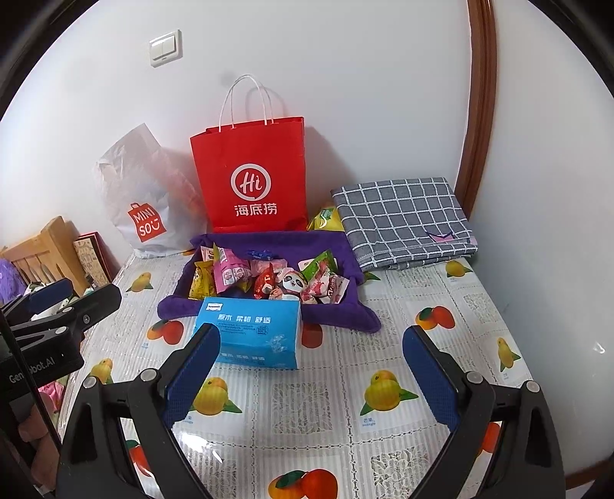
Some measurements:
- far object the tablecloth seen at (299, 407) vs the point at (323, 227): point at (323, 227)
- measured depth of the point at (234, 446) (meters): 0.223
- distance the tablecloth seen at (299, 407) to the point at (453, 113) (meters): 0.733
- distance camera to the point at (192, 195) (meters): 0.499
